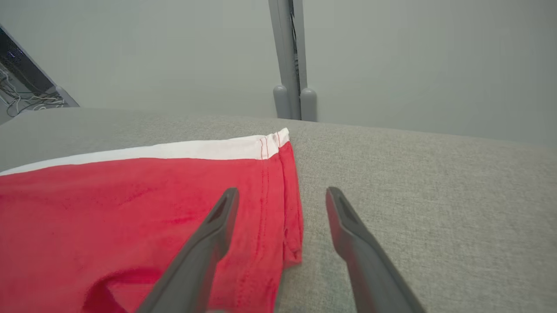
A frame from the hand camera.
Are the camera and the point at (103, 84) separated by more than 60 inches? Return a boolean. false
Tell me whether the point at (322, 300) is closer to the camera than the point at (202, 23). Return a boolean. true
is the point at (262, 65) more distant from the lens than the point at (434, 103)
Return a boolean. true
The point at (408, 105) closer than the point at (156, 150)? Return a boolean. false
